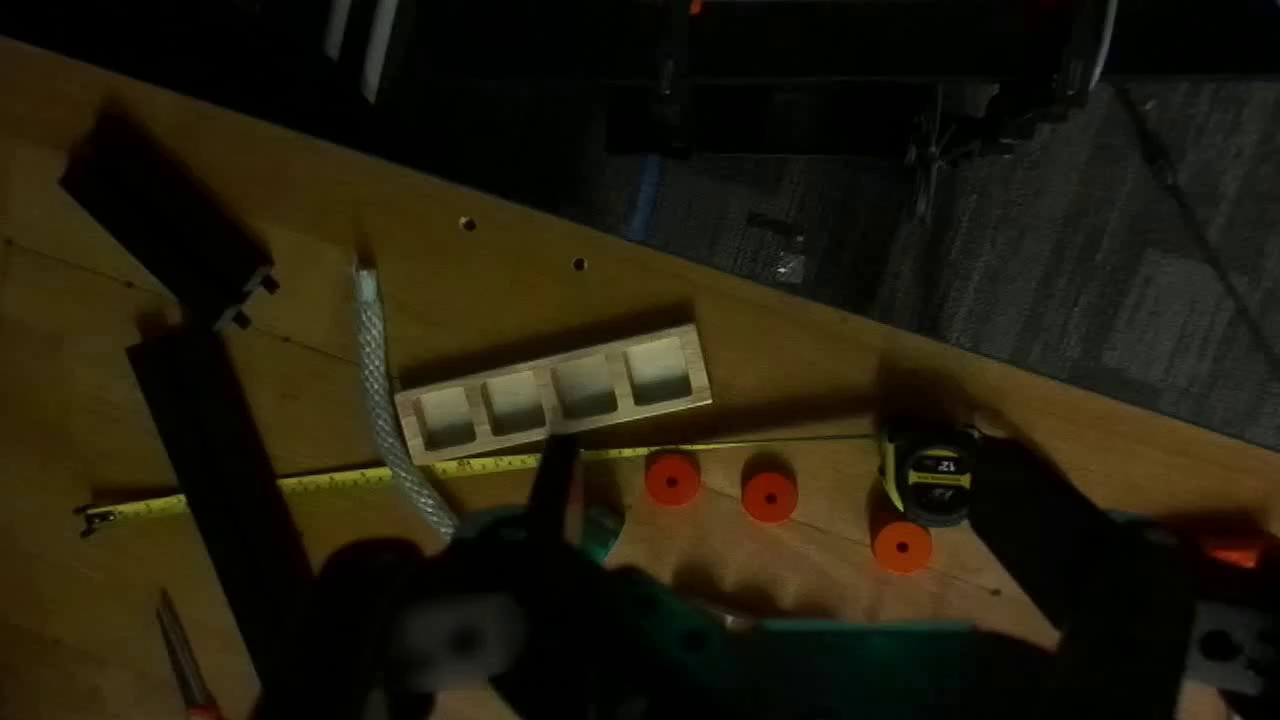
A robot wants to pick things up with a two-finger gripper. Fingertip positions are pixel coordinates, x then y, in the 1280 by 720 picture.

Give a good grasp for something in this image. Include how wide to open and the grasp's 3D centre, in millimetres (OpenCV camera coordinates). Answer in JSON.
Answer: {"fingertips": [[866, 488], [964, 498]], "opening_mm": 60, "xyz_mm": [175, 84, 474]}

